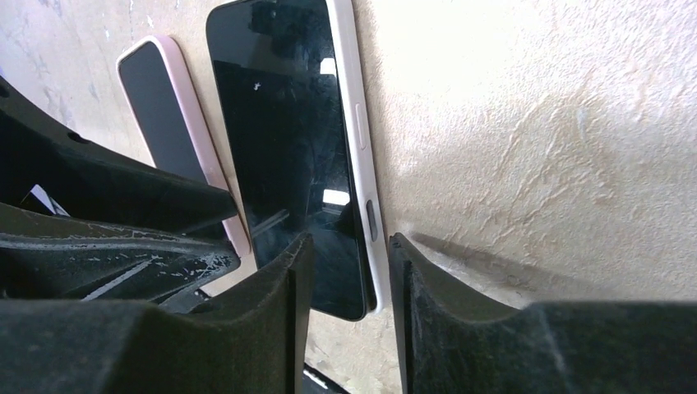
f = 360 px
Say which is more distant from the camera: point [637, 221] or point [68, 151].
Point [68, 151], I'd say.

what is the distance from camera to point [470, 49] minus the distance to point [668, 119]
Depth difference is 23 mm.

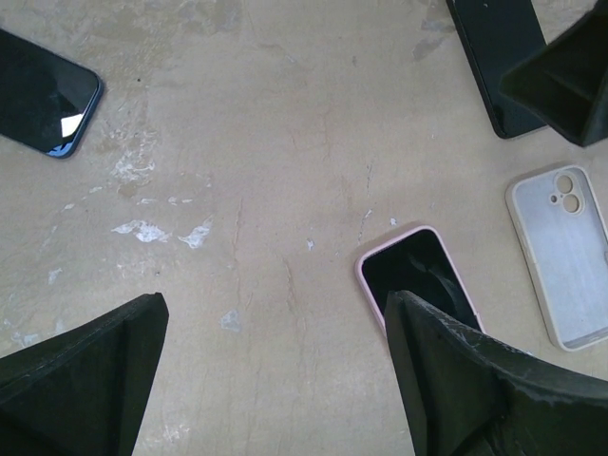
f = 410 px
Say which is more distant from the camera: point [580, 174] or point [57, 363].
Point [580, 174], I'd say.

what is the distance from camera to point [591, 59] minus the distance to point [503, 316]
Depth difference is -138 mm.

